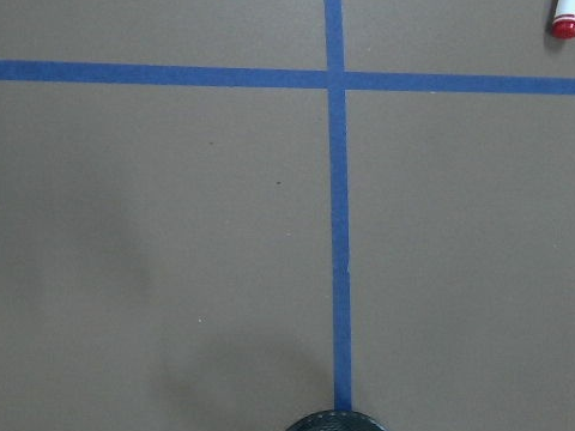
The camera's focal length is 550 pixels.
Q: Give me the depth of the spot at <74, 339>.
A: Approximately 26.6 centimeters.
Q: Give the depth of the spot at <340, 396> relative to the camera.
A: Roughly 29.9 centimeters from the viewpoint.
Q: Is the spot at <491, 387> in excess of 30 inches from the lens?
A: no
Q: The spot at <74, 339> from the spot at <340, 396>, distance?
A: Roughly 14.2 centimeters.
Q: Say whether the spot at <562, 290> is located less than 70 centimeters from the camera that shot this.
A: yes
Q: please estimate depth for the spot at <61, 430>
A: Close to 26.2 centimeters.
